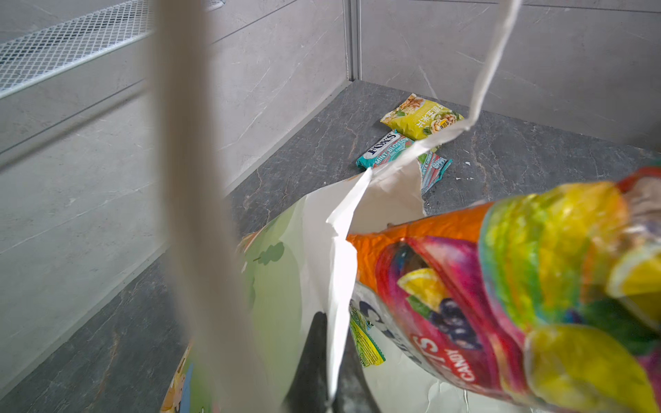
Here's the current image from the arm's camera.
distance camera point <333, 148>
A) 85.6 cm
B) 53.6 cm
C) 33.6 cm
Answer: B) 53.6 cm
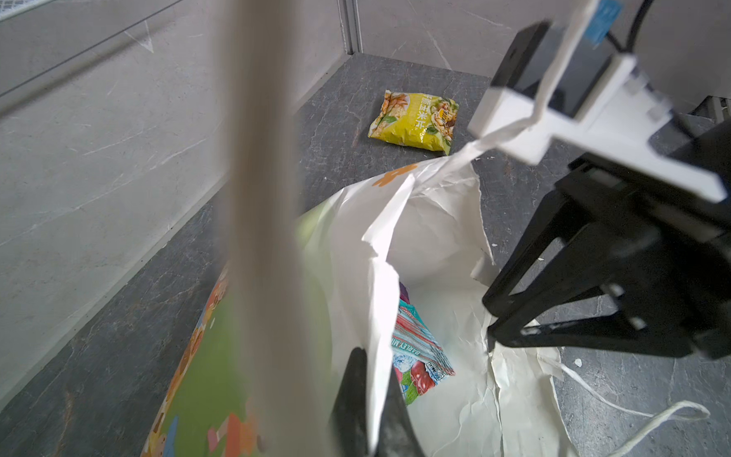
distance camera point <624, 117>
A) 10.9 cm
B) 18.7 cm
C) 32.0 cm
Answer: A) 10.9 cm
